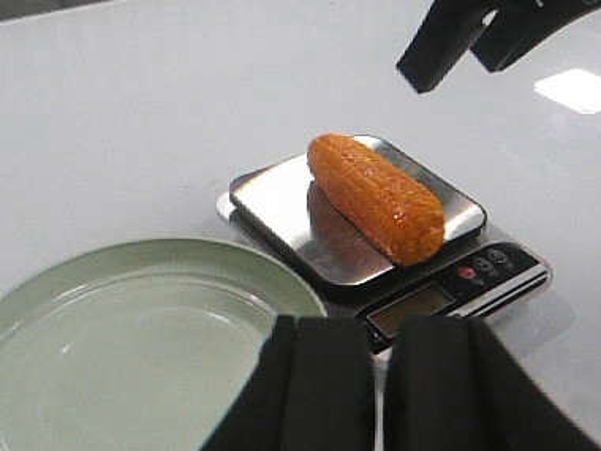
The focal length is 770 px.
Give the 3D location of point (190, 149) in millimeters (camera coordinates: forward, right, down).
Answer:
(659, -91, -64)

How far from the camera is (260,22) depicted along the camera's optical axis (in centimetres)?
88.2

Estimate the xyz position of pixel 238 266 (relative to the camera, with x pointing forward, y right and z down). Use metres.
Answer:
(0.501, -0.039, 0.026)

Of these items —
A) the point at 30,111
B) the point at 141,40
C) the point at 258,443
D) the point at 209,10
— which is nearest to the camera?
the point at 258,443

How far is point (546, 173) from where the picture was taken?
62.8 centimetres

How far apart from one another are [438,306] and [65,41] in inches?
21.46

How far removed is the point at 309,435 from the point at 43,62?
0.77m

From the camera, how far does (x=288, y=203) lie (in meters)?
0.53

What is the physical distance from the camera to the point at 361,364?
3.92 inches

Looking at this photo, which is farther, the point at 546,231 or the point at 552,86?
the point at 552,86

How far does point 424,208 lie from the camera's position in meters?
0.45

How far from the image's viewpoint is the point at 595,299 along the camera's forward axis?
504mm

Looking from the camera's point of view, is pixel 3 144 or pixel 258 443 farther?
pixel 3 144

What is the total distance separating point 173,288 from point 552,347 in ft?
0.79

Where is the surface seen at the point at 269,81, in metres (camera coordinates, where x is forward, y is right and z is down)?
(0.764, -0.030, -0.142)

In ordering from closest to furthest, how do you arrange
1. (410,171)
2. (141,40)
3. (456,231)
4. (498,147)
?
(456,231)
(410,171)
(498,147)
(141,40)

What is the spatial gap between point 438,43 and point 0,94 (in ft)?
1.68

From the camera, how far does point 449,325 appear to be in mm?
109

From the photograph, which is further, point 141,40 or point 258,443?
point 141,40

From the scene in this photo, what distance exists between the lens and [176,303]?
1.625 ft

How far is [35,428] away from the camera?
417 millimetres

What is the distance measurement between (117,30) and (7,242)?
1.214 feet

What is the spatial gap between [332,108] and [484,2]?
392mm
